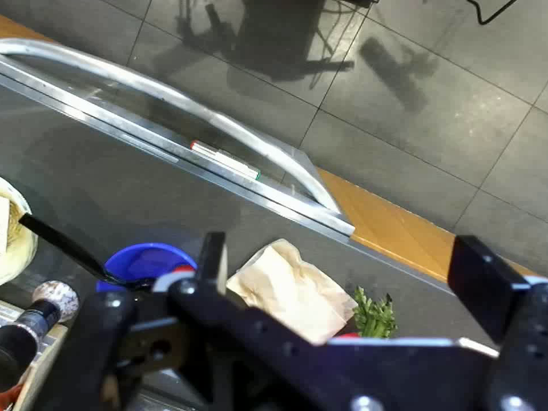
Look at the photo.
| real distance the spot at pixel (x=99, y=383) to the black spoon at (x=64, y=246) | 46.0 centimeters |
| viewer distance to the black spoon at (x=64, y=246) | 48.6 centimeters |
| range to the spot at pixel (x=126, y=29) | 131.0 centimeters |
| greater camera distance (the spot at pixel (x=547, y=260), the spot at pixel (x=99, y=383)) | the spot at pixel (x=547, y=260) |
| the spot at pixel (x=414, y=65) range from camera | 135.8 centimeters |
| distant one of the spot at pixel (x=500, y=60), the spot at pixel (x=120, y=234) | the spot at pixel (x=500, y=60) |
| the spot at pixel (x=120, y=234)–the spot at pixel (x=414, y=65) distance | 115.1 centimeters |
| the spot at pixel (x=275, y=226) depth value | 53.9 centimeters |
